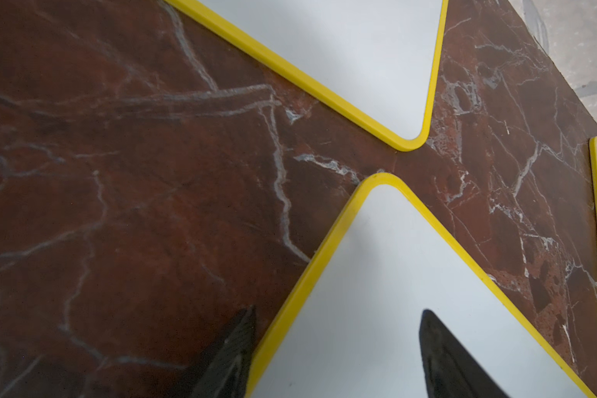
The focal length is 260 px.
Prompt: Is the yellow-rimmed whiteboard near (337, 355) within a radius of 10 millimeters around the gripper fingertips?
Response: No

